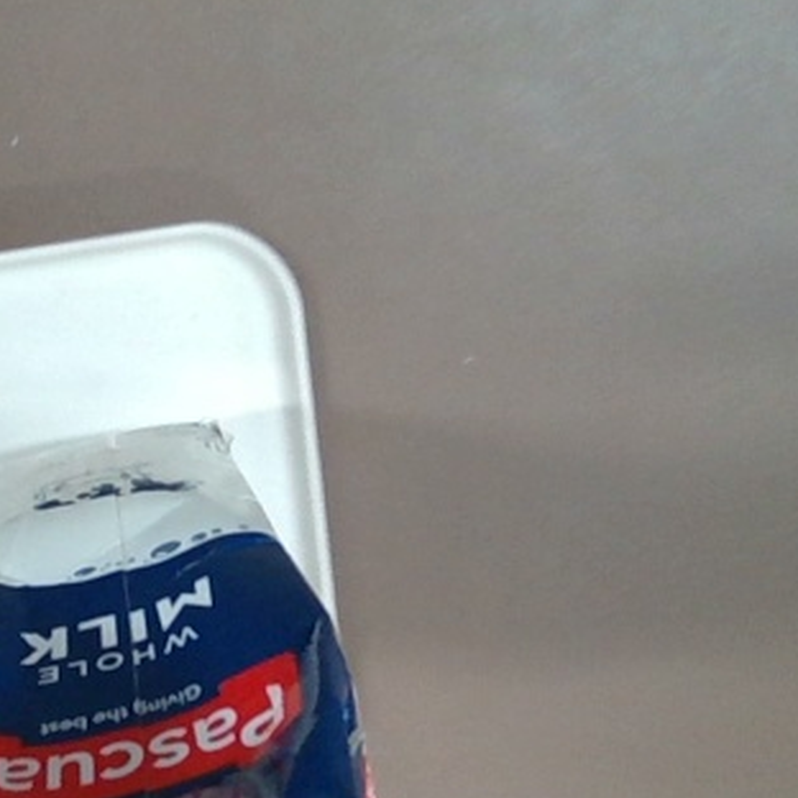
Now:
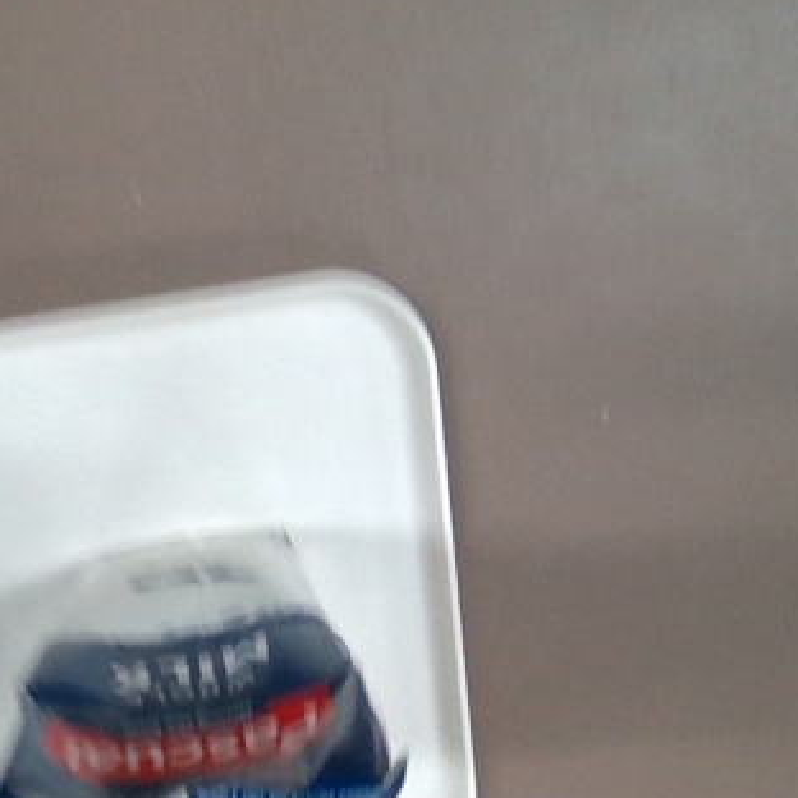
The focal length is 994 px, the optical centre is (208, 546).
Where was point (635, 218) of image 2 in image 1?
[495, 166]
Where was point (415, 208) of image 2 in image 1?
[282, 155]
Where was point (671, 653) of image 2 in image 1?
[533, 585]
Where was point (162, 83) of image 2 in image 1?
[36, 31]
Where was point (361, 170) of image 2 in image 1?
[230, 117]
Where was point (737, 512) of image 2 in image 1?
[595, 452]
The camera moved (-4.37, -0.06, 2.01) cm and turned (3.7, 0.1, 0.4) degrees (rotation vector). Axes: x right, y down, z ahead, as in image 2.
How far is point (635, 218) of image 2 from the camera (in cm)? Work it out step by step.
Same point in image 1: (495, 166)
Lens distortion: small
Corrected for the turn = (495, 166) rotated by (-3.7, -0.1, -0.4) degrees = (484, 236)
Shift in x = 484 - 635 = -151 px
Pixels from centre = 484 - 208 = 276 px
Depth = (focal length · move right - pixels from centre · move ahead) / shift = (994 · (-4.37) - 276 · 2.01) / (-151) = (-4343.78 - 554.76) / (-151) = -4898.54 / (-151) = 32.4 cm
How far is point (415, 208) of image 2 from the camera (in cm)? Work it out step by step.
Same point in image 1: (282, 155)
Lens distortion: small
Corrected for the turn = (282, 155) rotated by (-3.7, -0.1, -0.4) degrees = (276, 227)
Shift in x = 276 - 415 = -139 px
Pixels from centre = 276 - 208 = 68 px
Depth = (focal length · move right - pixels from centre · move ahead) / shift = (994 · (-4.37) - 68 · 2.01) / (-139) = (-4343.78 - 136.68) / (-139) = -4480.46 / (-139) = 32.2 cm
